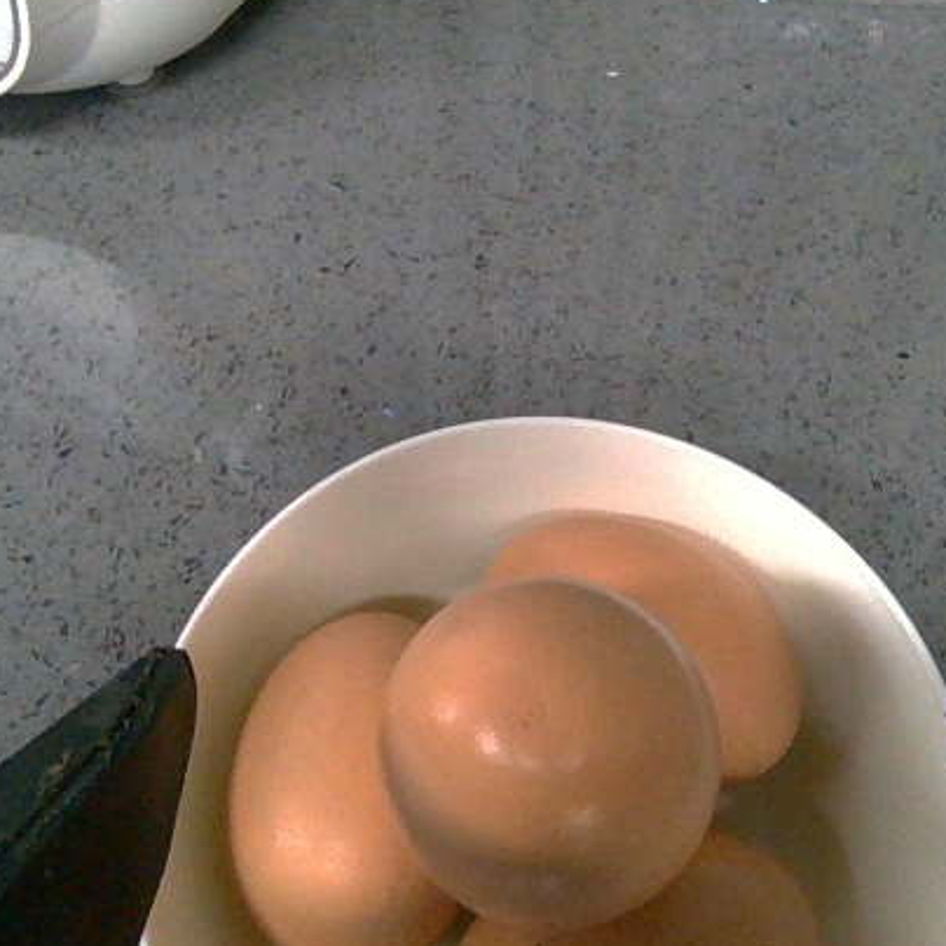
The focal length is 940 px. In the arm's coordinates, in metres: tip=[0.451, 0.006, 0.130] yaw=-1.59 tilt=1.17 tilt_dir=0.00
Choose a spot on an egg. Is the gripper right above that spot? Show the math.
Egg: pixel (551, 759)
Going straight down, the gripper lands at: (551, 674)
Offset right in the picture ≈ 0.000 m
Offset up in the picture ≈ -0.009 m
Picture right, in the arm's axes = (cos(yaw), sin(yaw)) = (cos(-1.59), sin(-1.59)) = (-0.019, -1.000)
Picture up, in the arm's axes = (-sin(yaw), cos(yaw)) = (1.000, -0.019)
Move = offset right * picture right + offset up * picture up = 0.000 * (-0.019, -1.000) + (-0.009) * (1.000, -0.019) = (-0.009, 0.000) m
Target = tip + move = (0.451, 0.006) + (-0.009, 0.000) = (0.442, 0.006) m
Length of the move = sqrt((-0.009)^2 + 0.000^2) = 0.009 m
Lined up (within 0.02 m)? 0.009 < 0.02, so yes
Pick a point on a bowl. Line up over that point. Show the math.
Bowl: pixel (406, 523)
Going straight down, the gripper lands at: (551, 674)
Offset right in the picture ≈ -0.023 m
Offset up in the picture ≈ 0.047 m
Picture right, in the arm's axes = (cos(yaw), sin(yaw)) = (cos(-1.59), sin(-1.59)) = (-0.019, -1.000)
Picture up, in the arm's axes = (-sin(yaw), cos(yaw)) = (1.000, -0.019)
Move = offset right * picture right + offset up * picture up = -0.023 * (-0.019, -1.000) + 0.047 * (1.000, -0.019) = (0.047, 0.022) m
Target = tip + move = (0.451, 0.006) + (0.047, 0.022) = (0.498, 0.028) m
Length of the move = sqrt(0.047^2 + 0.022^2) = 0.052 m
Lined up to begin with (within 0.02 m)? 0.052 >= 0.02, so no
